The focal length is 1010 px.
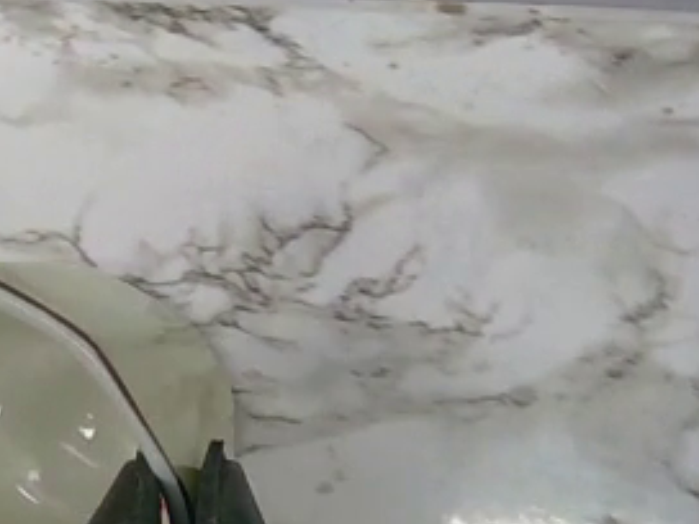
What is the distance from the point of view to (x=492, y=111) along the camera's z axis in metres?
0.35

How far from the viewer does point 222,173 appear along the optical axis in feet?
1.15

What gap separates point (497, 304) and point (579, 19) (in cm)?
10.1

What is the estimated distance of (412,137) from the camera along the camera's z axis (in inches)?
13.81

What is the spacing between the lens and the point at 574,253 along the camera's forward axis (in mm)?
340

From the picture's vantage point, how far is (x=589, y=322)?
335 mm

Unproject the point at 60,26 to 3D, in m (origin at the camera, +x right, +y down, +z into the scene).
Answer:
(-0.106, -0.086, 0.367)

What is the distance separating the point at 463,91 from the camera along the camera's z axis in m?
0.35

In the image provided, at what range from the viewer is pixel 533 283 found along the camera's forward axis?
13.31 inches

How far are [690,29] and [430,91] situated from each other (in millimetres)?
86

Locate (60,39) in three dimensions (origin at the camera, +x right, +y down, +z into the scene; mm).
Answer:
(-106, -81, 366)

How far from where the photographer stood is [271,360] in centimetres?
33.7

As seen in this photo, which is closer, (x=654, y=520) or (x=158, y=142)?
(x=654, y=520)

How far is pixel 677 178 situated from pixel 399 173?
8.9 centimetres

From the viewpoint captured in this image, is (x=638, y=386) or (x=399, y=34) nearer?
(x=638, y=386)

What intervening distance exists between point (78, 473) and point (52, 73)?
195 mm

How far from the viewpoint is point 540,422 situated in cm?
32.8

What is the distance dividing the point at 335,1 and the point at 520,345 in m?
0.14

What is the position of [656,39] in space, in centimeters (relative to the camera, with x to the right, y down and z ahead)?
(10.0, -7.3, 35.4)

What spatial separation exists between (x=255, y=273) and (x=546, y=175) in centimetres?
10.1

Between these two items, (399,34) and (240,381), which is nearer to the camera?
(240,381)
